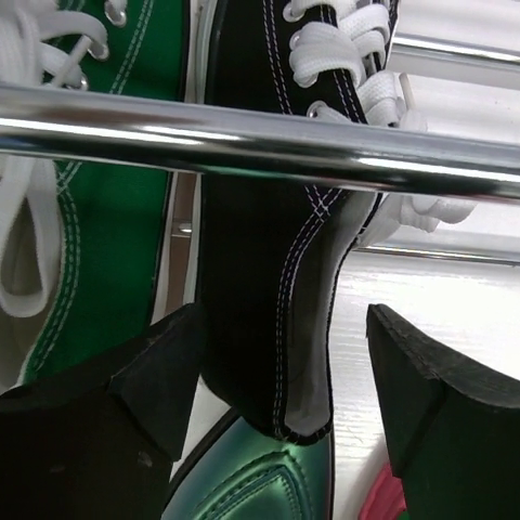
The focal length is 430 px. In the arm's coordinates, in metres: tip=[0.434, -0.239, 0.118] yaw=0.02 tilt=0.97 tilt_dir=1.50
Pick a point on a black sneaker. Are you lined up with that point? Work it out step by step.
Black sneaker: at (275, 238)
Where the gripper would land if lowered straight down: (284, 311)
Gap right in the picture ≈ -0.002 m
Gap up in the picture ≈ 0.027 m
Picture right, in the arm's axes = (cos(yaw), sin(yaw)) = (cos(0.02), sin(0.02)) = (1.000, 0.020)
Picture up, in the arm's axes = (-sin(yaw), cos(yaw)) = (-0.020, 1.000)
Move = gap right × picture right + gap up × picture up = -0.002 × (1.000, 0.020) + 0.027 × (-0.020, 1.000) = (-0.003, 0.027) m
Goal = tip + move = (0.434, -0.239) + (-0.003, 0.027) = (0.431, -0.212) m
Length of the move = √((-0.003)² + 0.027²) = 0.027 m
Lined up (within 0.02 m)? 0.027 ≥ 0.02, so no
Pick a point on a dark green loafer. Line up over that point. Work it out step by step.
Dark green loafer: at (239, 476)
Where the gripper would land if lowered straight down: (284, 311)
Gap right in the picture ≈ -0.017 m
Gap up in the picture ≈ -0.078 m
Picture right, in the arm's axes = (cos(yaw), sin(yaw)) = (cos(0.02), sin(0.02)) = (1.000, 0.020)
Picture up, in the arm's axes = (-sin(yaw), cos(yaw)) = (-0.020, 1.000)
Move = gap right × picture right + gap up × picture up = -0.017 × (1.000, 0.020) + (-0.078) × (-0.020, 1.000) = (-0.015, -0.078) m
Goal = tip + move = (0.434, -0.239) + (-0.015, -0.078) = (0.419, -0.317) m
Length of the move = √((-0.015)² + (-0.078)²) = 0.079 m
Lined up before moving (within 0.02 m)? 0.079 ≥ 0.02, so no
